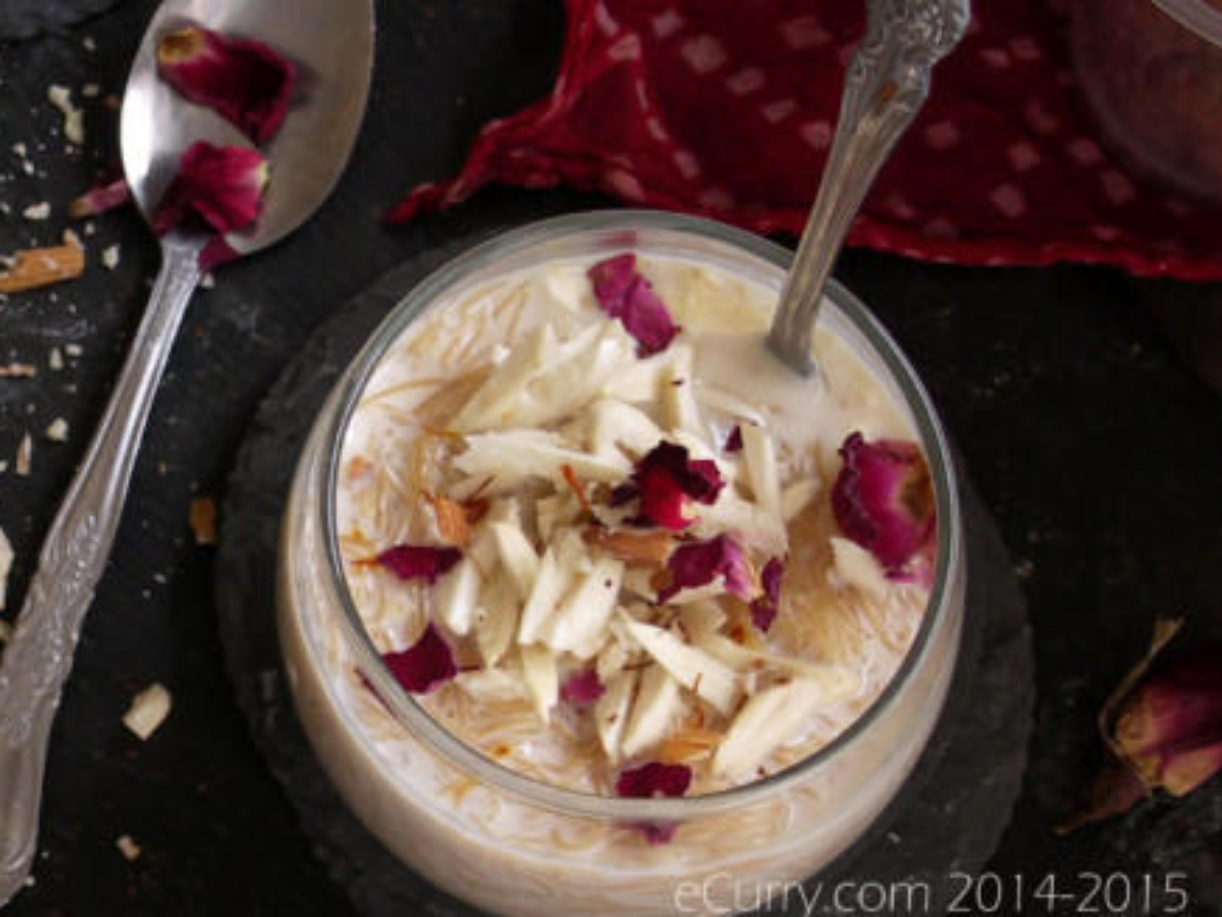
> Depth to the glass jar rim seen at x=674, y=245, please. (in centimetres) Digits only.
40.4
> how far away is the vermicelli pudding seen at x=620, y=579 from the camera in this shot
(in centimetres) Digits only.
38.0
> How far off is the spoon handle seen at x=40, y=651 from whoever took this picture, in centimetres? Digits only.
43.7
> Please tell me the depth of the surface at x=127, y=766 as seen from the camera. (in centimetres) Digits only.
44.0
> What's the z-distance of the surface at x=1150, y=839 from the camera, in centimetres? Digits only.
44.2
